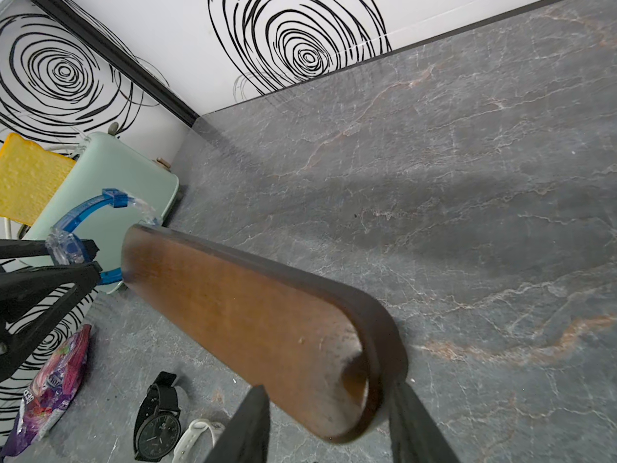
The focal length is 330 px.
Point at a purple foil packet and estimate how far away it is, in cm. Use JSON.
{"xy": [48, 387], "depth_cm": 50.1}
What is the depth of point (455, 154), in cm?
30.3
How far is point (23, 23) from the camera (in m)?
0.621
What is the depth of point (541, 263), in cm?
22.1
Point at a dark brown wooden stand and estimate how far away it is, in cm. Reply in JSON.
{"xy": [257, 321], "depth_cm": 13.2}
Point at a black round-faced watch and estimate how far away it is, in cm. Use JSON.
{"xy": [160, 419], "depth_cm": 33.5}
